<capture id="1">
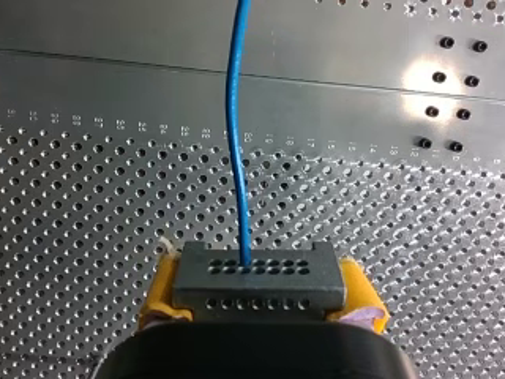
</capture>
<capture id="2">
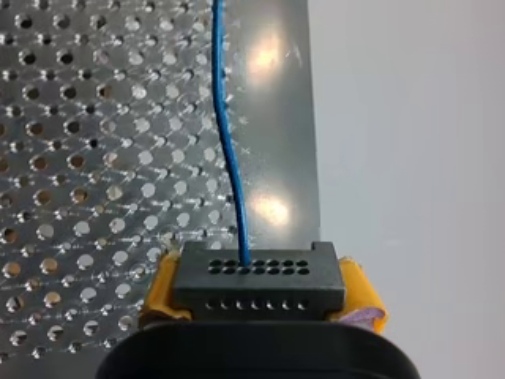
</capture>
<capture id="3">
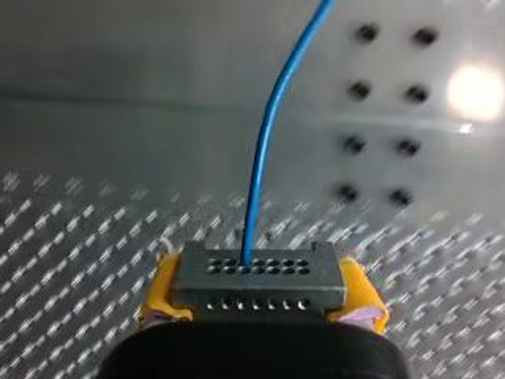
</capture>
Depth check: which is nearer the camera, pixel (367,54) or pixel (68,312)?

Pixel (367,54) is the nearer one.

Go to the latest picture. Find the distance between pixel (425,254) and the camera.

11.3 inches.

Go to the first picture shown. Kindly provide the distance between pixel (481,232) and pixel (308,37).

approx 10.2 inches

